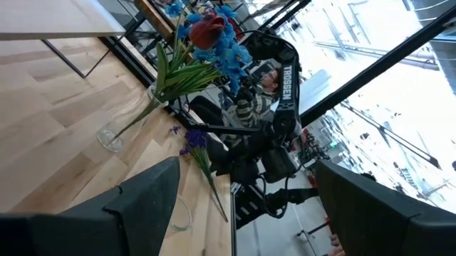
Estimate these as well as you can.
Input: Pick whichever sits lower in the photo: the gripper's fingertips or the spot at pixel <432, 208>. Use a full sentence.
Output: In the photo, the spot at pixel <432, 208> appears lower than the gripper's fingertips.
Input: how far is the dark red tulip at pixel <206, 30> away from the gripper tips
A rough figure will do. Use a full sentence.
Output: The distance separating the dark red tulip at pixel <206, 30> from the fingertips is 24cm.
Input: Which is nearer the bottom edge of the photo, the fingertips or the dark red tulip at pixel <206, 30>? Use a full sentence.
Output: The fingertips are nearer the bottom of the photo than the dark red tulip at pixel <206, 30>.
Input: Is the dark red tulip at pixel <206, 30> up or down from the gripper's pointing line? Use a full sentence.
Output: For pointing at the dark red tulip at pixel <206, 30>, the required vertical shift in the gripper's frame is up.
